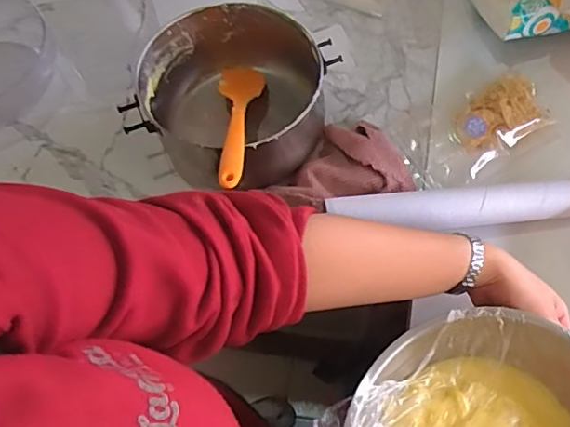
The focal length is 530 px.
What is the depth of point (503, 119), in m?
0.61
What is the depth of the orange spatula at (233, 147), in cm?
54.5
